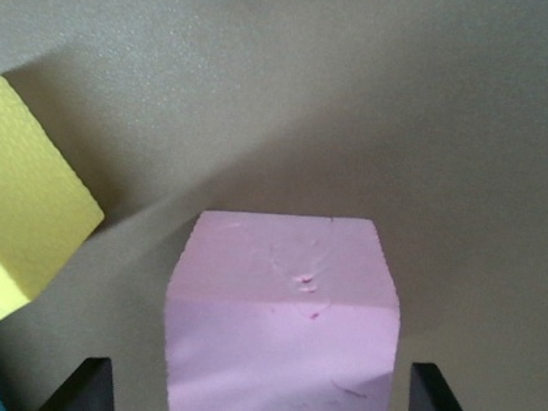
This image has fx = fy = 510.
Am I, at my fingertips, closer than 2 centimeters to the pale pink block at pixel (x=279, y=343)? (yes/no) no
